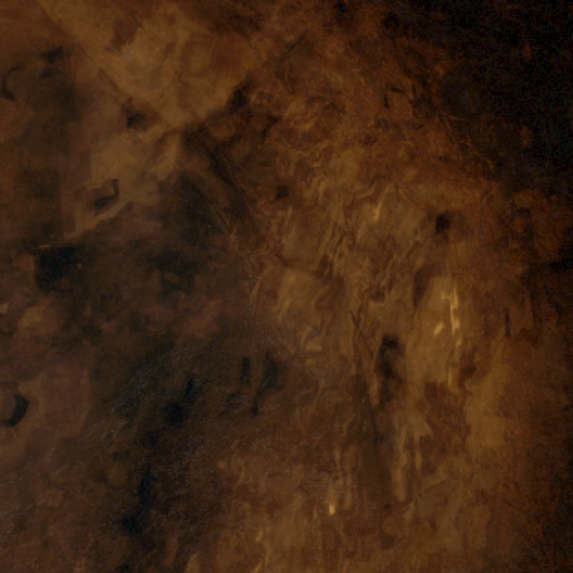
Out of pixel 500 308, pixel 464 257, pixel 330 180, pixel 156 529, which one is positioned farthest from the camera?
pixel 156 529

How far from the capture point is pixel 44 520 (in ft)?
15.5

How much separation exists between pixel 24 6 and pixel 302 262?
237 centimetres

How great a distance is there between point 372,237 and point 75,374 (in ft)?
11.6

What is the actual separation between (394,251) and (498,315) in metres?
0.90

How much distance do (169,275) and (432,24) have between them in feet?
14.0

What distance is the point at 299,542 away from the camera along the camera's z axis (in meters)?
3.56

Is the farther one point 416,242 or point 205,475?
point 205,475

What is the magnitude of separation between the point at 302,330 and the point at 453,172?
7.66ft

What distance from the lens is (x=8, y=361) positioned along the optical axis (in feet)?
18.7

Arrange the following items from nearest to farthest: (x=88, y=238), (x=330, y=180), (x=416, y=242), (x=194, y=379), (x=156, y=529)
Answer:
(x=416, y=242), (x=330, y=180), (x=156, y=529), (x=194, y=379), (x=88, y=238)

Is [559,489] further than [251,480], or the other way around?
[251,480]

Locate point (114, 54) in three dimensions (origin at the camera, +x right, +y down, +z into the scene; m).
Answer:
(-1.12, -1.51, 4.49)

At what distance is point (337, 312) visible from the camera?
479 centimetres

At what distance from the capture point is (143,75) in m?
4.49

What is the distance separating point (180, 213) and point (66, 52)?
1547mm

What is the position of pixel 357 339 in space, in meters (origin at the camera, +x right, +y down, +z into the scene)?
(0.53, 0.39, 4.21)

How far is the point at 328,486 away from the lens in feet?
12.8

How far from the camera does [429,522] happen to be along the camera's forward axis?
328 cm

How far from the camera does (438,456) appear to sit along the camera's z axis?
132 inches

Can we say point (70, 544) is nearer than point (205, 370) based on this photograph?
Yes

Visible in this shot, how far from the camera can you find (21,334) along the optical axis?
5734mm

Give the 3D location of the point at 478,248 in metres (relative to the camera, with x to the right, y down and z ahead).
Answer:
(0.98, -0.19, 2.95)
